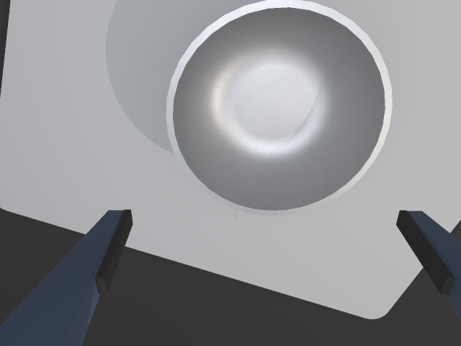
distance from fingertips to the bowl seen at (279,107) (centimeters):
9.3
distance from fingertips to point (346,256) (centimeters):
14.7
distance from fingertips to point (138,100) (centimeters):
11.3
